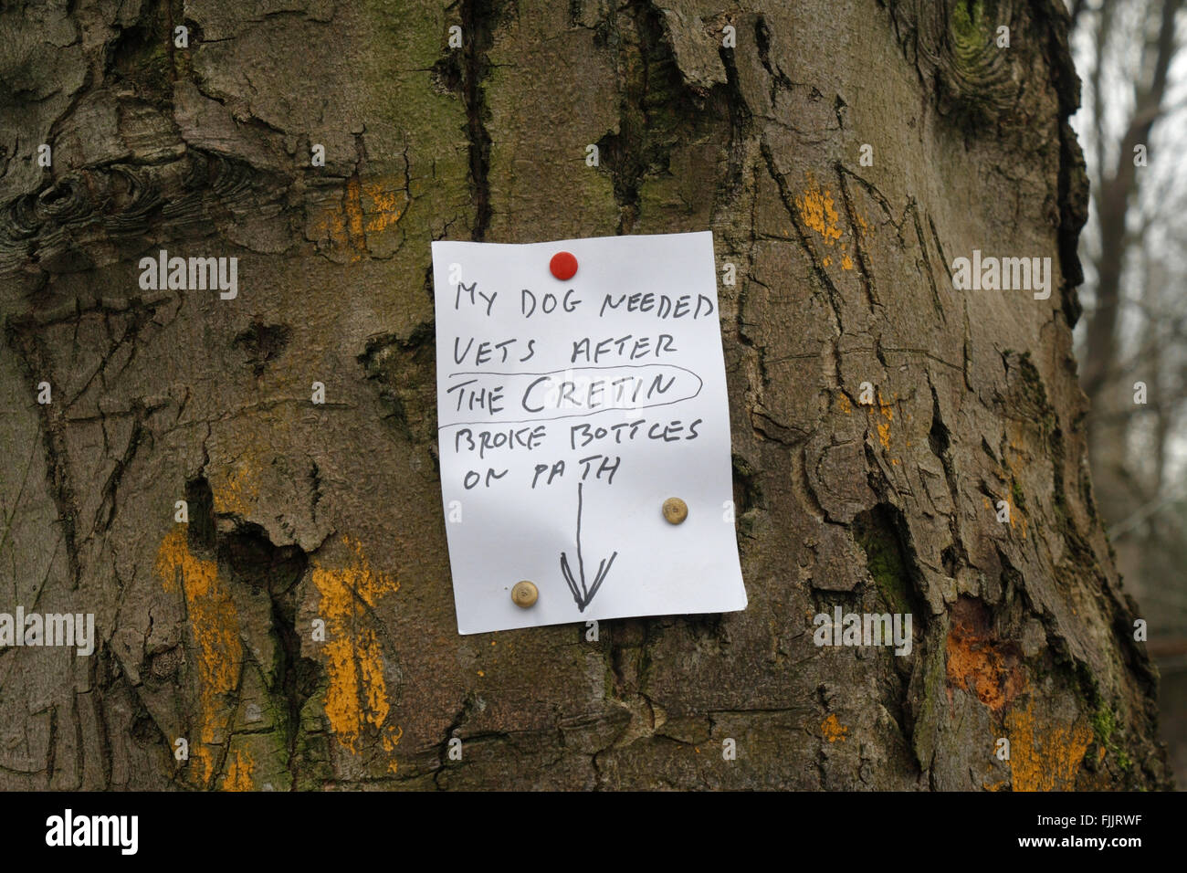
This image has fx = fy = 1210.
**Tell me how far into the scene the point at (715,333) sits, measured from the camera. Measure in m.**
0.469 m

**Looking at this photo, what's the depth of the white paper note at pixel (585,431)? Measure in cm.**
46.9 cm

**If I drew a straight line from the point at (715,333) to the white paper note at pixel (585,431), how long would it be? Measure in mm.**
63 mm

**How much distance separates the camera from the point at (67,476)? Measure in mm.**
479 mm

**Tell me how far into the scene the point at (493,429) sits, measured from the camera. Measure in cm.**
46.1 cm

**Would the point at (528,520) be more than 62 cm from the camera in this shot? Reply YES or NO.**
NO

